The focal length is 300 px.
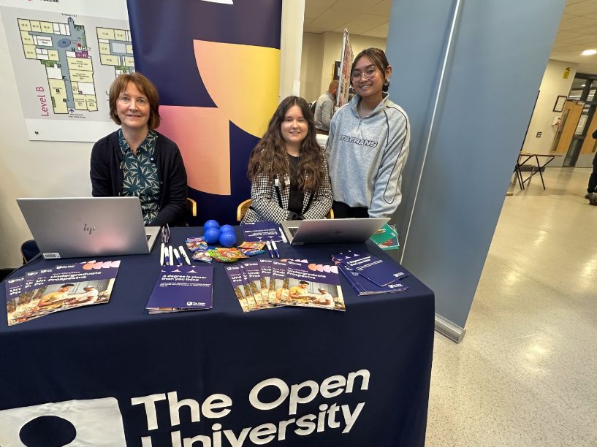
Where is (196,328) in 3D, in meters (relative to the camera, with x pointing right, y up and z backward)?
(-0.27, -0.28, -0.79)

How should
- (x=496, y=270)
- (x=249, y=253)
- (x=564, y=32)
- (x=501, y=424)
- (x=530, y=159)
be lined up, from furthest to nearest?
(x=530, y=159) > (x=564, y=32) > (x=496, y=270) > (x=501, y=424) > (x=249, y=253)

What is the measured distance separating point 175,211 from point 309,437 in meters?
1.26

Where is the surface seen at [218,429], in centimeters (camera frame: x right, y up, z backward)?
(-25, -63, -93)

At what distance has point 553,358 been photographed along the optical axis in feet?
6.16

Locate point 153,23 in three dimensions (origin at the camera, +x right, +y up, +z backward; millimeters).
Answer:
(-846, 1171, -1629)

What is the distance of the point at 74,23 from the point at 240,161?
50.8 inches

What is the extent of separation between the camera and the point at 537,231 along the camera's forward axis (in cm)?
378

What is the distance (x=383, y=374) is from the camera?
3.35ft

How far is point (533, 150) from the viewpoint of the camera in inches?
310

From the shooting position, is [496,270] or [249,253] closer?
[249,253]

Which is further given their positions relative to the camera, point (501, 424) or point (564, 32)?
point (564, 32)

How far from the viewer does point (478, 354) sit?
186 cm

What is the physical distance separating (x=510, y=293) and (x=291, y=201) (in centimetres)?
201

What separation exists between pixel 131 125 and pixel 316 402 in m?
1.55

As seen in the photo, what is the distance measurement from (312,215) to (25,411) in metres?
1.33

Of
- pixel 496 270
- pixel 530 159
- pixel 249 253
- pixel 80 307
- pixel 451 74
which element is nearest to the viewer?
pixel 80 307

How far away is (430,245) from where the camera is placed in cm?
202

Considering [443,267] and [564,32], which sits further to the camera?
[564,32]

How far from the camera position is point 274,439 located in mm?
1012

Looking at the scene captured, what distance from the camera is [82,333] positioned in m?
0.71

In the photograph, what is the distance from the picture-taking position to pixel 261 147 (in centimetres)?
164

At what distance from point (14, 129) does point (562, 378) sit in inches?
142
